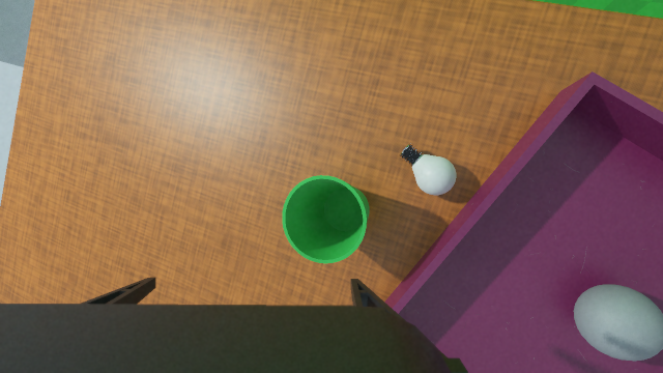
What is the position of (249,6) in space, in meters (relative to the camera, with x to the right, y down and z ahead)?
(-0.095, -0.208, 0.377)

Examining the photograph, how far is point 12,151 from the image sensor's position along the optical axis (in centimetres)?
49.3

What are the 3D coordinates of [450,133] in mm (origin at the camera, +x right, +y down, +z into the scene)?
(117, -53, 321)

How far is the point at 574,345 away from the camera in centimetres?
29.6

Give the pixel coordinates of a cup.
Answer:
(324, 219)

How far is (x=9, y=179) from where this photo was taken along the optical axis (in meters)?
0.497

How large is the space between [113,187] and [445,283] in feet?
1.435

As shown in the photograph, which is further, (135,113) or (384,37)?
(135,113)

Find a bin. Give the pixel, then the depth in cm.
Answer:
(548, 239), 29.8 cm

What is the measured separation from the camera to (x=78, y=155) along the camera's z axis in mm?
457

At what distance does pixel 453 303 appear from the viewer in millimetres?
323

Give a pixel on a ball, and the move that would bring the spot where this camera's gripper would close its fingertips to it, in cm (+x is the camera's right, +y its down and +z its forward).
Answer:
[620,322], offset (24.7, 5.9, 10.1)

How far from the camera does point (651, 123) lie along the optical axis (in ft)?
0.777

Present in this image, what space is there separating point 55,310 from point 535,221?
34.0 centimetres

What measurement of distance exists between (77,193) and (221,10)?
1.065 feet

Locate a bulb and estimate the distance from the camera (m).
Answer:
(430,171), 0.294 m

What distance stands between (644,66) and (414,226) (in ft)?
0.779

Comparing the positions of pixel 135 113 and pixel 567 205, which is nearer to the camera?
pixel 567 205

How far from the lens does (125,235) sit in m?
0.439

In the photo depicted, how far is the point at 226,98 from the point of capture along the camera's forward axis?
0.389 metres
